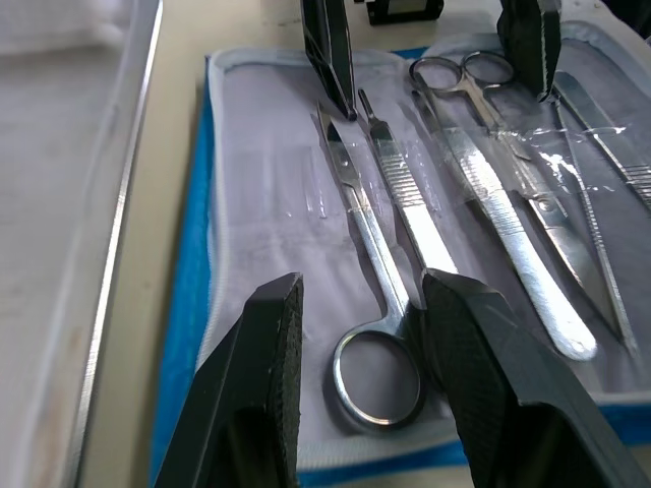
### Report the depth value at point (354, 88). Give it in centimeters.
Somewhere near 15.6 cm.

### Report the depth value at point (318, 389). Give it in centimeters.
About 10.0 cm from the camera.

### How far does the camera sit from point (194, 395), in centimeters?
Its depth is about 6.2 cm.

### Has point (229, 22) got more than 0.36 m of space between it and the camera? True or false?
False.

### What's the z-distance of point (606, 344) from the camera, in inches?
About 3.9 in from the camera.

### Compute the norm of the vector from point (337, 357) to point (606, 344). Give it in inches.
Close to 2.7 in.

